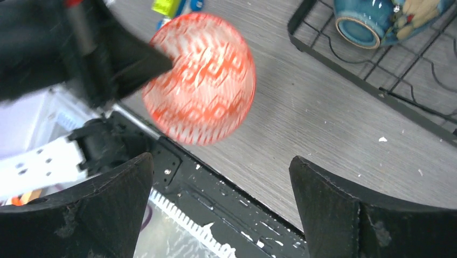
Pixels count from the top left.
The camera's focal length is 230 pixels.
[request] Do you need to move left to be aligned with the rack at pixel (405, 72)? Answer in JSON.
[reply] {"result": false}
[request] Project the fingertip-to-bowl at pixel (199, 97) vector onto the approach axis: how long is it (cm)? Round it. Answer in JSON.
[reply] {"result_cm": 9}
[request] How far should you strafe to line up with the bowl at pixel (199, 97) (cm)? Round it. Answer in JSON. Positive means right.
[reply] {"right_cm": -2}
[request] Distance from the jaw tips to the rack at pixel (405, 72) along the approach axis (cm)? Round it. Answer in JSON.
[reply] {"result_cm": 17}
